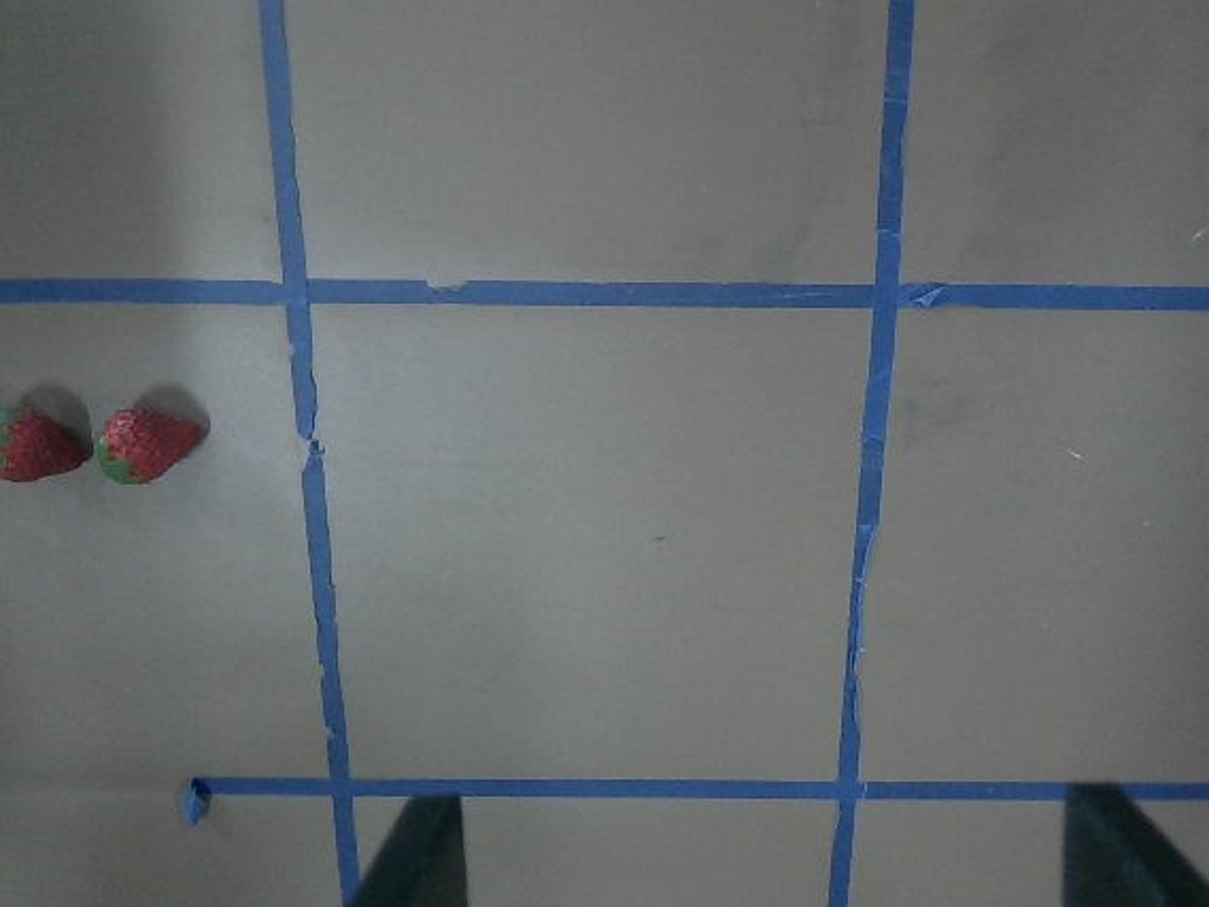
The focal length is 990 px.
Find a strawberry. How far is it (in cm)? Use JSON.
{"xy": [143, 442], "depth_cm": 39.6}
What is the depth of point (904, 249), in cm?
40.3
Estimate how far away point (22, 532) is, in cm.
43.5
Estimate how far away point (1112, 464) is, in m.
0.43
